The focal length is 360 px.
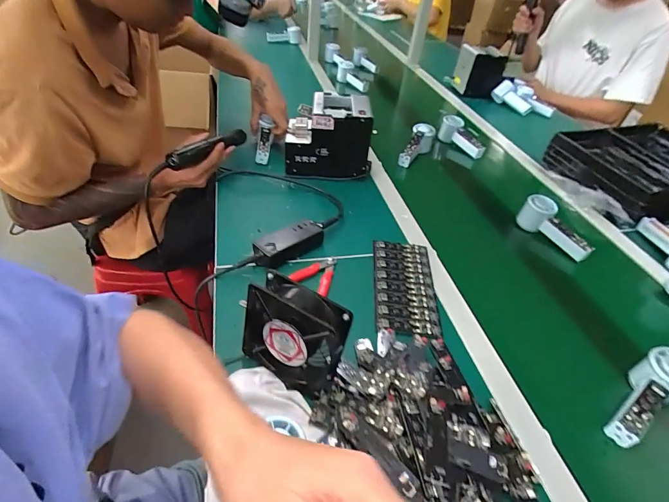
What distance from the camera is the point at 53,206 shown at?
2.185 ft

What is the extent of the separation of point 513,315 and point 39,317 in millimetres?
873

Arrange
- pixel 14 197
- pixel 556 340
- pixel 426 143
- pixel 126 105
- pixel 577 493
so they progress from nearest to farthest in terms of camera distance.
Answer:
pixel 577 493
pixel 14 197
pixel 126 105
pixel 556 340
pixel 426 143

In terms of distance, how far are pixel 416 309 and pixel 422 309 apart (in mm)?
10

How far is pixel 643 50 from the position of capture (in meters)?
1.246

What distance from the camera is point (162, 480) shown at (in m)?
0.502

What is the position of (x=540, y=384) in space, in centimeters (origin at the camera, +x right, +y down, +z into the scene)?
(46.5, 30.2, 81.4)

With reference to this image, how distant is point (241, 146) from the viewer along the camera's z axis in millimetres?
842

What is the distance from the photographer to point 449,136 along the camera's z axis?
1076mm

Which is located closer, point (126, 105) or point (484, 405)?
point (484, 405)

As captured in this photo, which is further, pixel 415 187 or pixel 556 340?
pixel 415 187

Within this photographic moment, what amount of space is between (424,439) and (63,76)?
0.732 meters

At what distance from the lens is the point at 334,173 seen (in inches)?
32.54

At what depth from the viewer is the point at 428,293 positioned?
1.914 ft

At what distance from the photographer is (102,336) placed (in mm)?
300

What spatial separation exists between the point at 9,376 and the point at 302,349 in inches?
9.96

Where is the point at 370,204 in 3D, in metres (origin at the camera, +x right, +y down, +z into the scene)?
(0.081, -0.103, 0.797)

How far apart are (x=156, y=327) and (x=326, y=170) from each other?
57.9 centimetres

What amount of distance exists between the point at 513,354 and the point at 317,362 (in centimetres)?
59.4

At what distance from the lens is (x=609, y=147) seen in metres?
0.975

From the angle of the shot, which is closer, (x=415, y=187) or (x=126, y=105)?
(x=126, y=105)

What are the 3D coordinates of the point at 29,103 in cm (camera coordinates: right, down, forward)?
(-44.2, -21.3, 52.1)

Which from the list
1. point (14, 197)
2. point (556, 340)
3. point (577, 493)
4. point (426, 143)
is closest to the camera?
point (577, 493)
